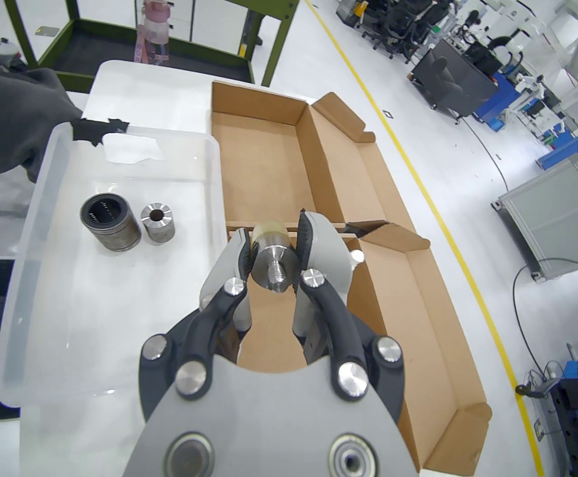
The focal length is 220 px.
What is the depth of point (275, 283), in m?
0.10
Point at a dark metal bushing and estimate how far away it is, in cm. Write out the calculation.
Pixel: (105, 214)
Opposite edges: (91, 198), (135, 245)
Apparent size = sqrt((135 - 91)^2 + (245 - 198)^2) = 64 px
Actual size: about 8.0 cm
Depth = focal length * actual size / apparent size = 220 * 8.0 / 64 = 27.5 cm
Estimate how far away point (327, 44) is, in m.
2.53
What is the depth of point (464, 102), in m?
2.83
